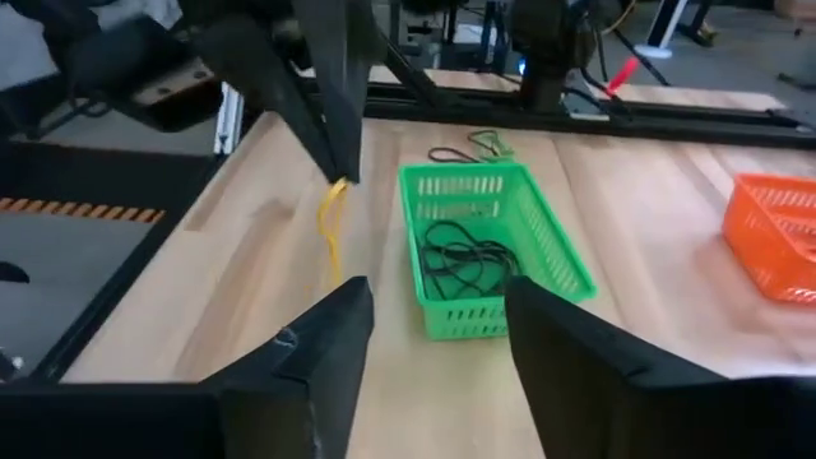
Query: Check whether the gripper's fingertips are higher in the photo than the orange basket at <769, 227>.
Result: no
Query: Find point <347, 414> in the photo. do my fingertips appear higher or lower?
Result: higher
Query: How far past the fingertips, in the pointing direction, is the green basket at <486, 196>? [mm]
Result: approx. 266 millimetres
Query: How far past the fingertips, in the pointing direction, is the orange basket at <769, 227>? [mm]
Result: approx. 207 millimetres
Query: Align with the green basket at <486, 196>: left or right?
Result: right
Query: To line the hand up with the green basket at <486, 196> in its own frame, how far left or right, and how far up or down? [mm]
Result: 61 millimetres right, 52 millimetres down
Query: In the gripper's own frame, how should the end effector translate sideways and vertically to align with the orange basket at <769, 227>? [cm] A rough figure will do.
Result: 28 centimetres right, 6 centimetres down
